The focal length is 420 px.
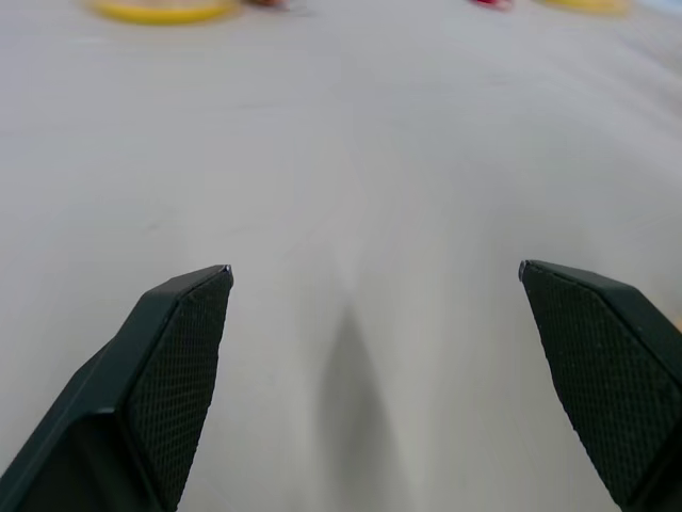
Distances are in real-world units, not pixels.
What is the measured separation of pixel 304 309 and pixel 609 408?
11.9 centimetres

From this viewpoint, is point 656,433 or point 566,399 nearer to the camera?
point 656,433

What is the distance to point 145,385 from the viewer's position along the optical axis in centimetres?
6.0

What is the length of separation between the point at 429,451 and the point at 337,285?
77 mm

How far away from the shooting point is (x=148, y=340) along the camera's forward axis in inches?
2.51

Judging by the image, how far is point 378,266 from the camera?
19.4 centimetres

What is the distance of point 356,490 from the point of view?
0.405ft

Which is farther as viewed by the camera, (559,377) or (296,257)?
(296,257)

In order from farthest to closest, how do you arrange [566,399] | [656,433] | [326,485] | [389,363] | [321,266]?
[321,266] → [389,363] → [326,485] → [566,399] → [656,433]

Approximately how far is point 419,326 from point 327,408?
0.169ft

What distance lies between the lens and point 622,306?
7.0cm

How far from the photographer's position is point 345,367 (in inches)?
6.07

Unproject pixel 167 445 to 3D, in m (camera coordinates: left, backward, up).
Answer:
(0.027, -0.065, -0.030)

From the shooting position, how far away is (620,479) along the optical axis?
2.57 inches

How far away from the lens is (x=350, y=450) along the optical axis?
0.434 ft

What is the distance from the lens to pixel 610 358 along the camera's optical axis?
69 millimetres

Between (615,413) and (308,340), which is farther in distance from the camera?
(308,340)

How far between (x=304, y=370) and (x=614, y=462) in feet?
0.336

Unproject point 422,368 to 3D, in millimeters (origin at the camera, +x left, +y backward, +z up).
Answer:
(-30, -156, -43)

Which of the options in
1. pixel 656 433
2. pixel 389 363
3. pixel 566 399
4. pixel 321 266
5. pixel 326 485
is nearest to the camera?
pixel 656 433

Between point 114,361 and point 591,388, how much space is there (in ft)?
0.260

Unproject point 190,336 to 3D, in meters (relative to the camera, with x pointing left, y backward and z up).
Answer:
(0.027, -0.074, -0.015)
